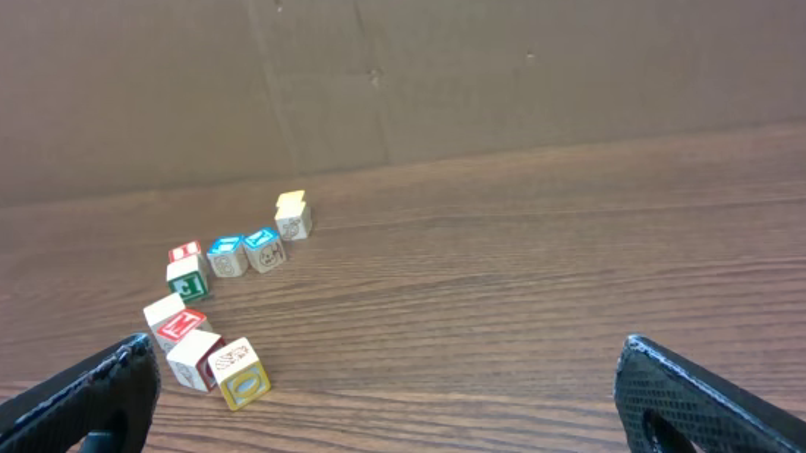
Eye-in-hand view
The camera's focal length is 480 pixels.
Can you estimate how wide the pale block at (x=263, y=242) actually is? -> 3.5 cm, roughly.
